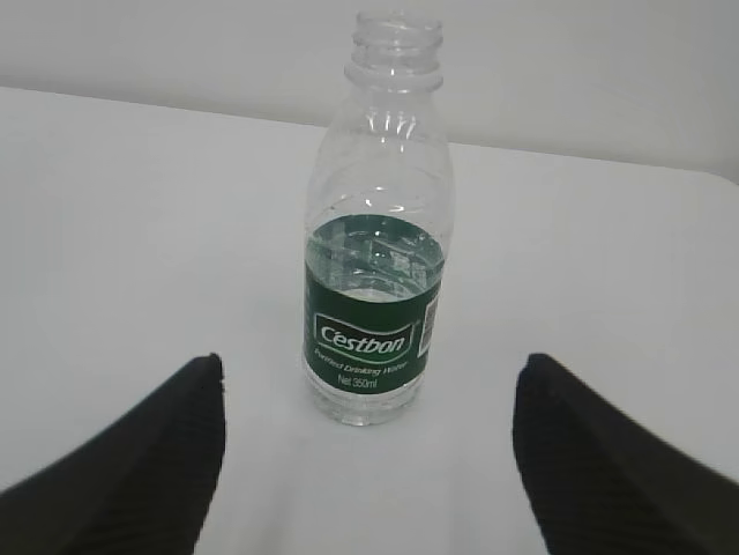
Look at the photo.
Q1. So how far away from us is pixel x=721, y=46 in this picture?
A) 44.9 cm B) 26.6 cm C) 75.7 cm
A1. A) 44.9 cm

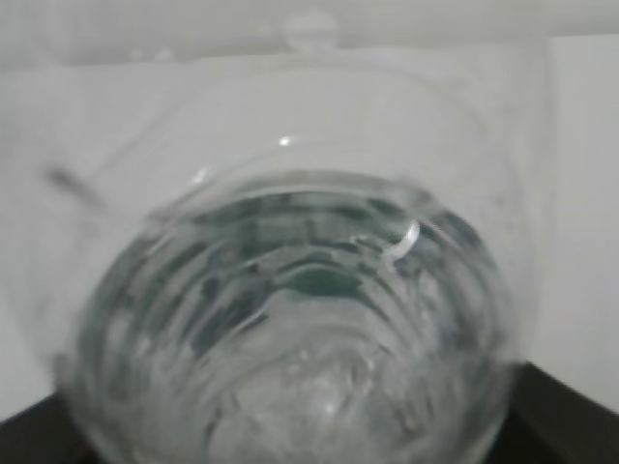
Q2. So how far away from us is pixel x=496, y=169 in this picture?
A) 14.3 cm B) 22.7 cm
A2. B) 22.7 cm

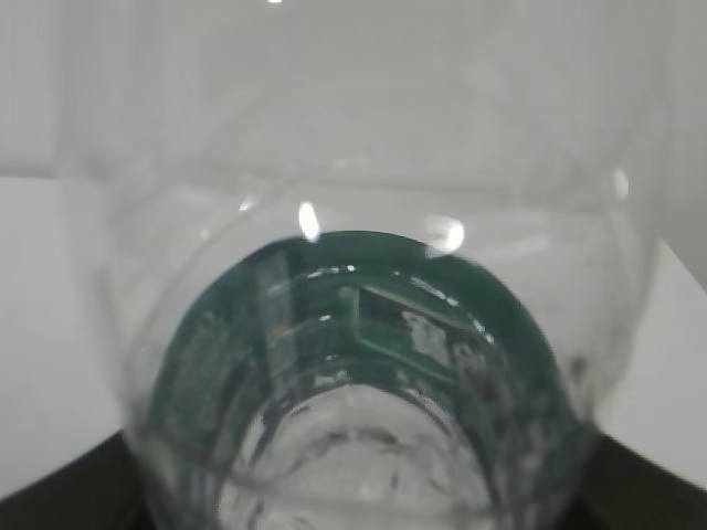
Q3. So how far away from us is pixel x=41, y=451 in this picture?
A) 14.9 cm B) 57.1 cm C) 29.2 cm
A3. C) 29.2 cm

